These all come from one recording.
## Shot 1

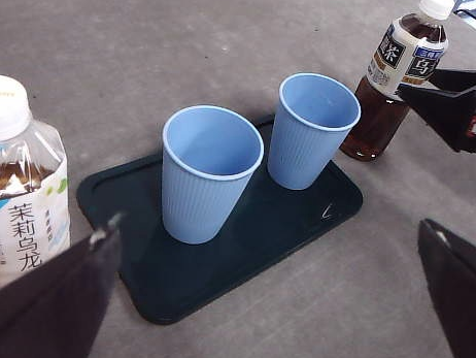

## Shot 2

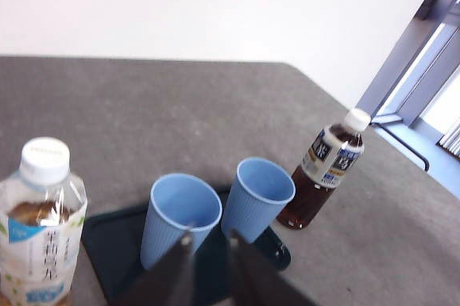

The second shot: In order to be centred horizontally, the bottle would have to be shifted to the right.
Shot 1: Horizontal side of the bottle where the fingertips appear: right
